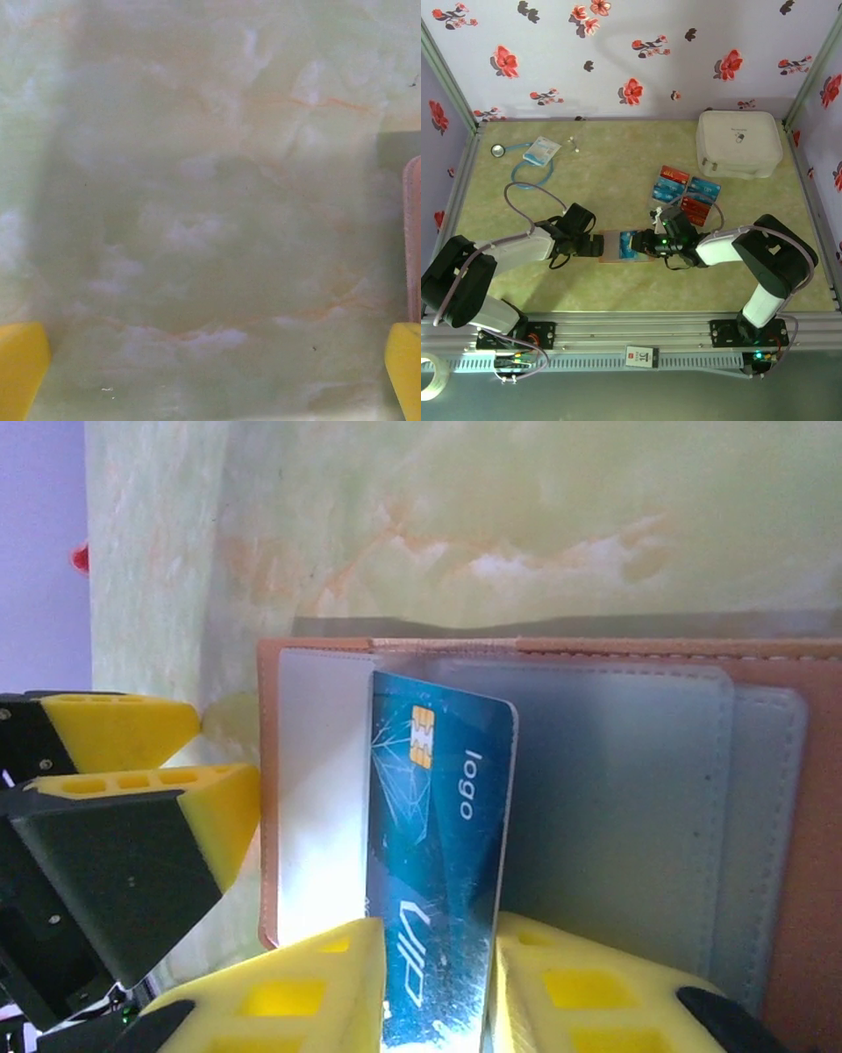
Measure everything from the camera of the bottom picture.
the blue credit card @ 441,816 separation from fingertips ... 2 centimetres.
